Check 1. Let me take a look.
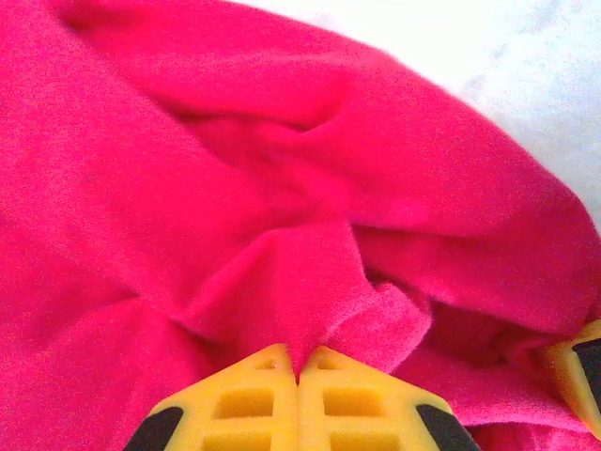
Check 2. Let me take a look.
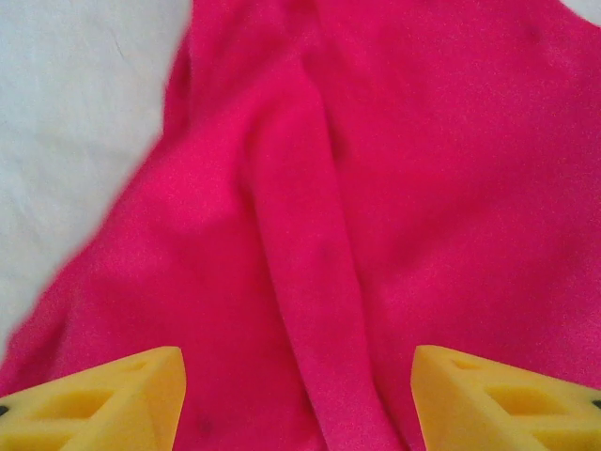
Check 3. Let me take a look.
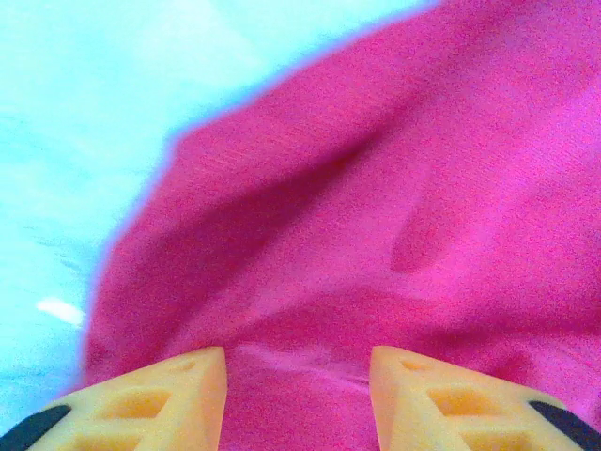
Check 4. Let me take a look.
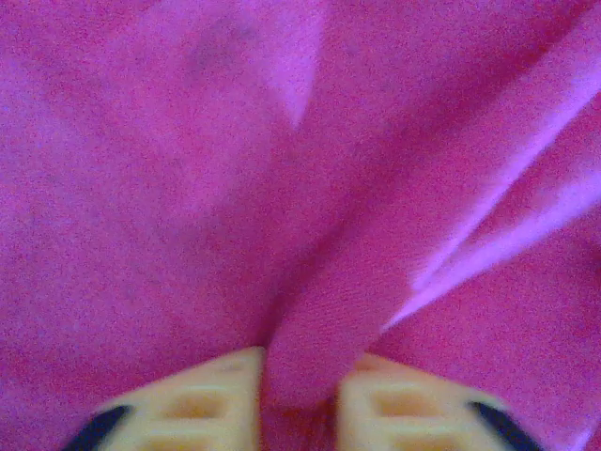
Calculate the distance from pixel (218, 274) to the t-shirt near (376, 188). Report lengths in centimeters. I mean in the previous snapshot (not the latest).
5.3 centimeters.

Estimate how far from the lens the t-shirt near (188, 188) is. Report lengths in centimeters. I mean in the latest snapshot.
8.8 centimeters.

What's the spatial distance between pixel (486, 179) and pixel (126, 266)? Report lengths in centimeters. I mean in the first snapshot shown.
14.5 centimeters.

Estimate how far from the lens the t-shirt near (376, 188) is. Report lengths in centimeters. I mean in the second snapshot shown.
22.1 centimeters.

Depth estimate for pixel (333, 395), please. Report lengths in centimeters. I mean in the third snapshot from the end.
20.1 centimeters.

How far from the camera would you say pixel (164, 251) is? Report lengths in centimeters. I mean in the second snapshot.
20.3 centimeters.

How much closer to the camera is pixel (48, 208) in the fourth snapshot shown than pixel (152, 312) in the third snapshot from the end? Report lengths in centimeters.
11.4 centimeters.

